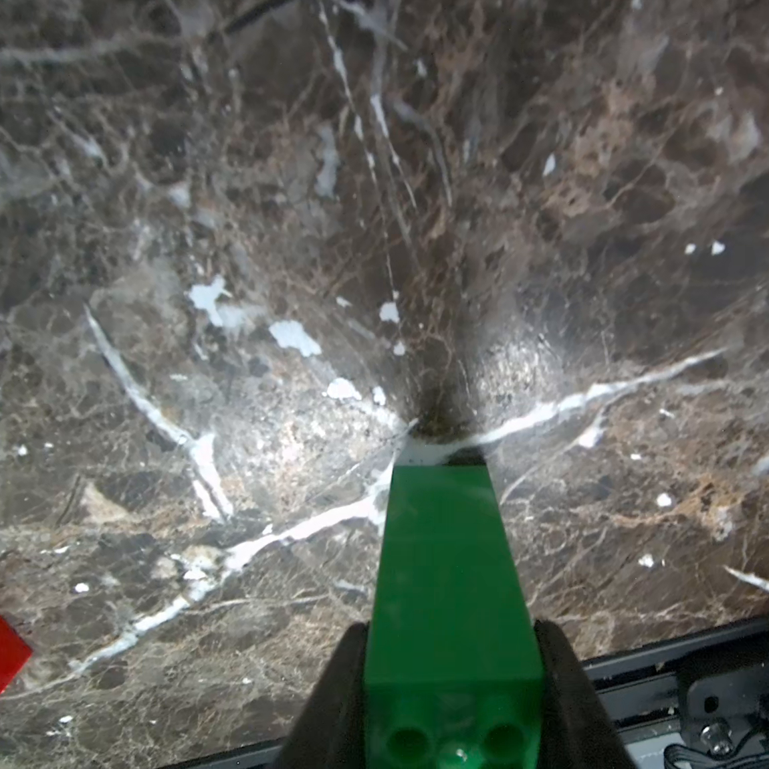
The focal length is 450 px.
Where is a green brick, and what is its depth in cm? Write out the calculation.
Position in the image: (453, 653)
Edge pixels: (372, 617), (529, 617)
Size in the image = 529 - 372 = 157 px
True size ≈ 3.0 cm
Distance from the camera = focal length * true size / size in the image = 450 * 3.0 / 157 = 8.6 cm
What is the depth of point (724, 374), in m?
0.144
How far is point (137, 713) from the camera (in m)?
0.184
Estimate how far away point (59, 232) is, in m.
0.115
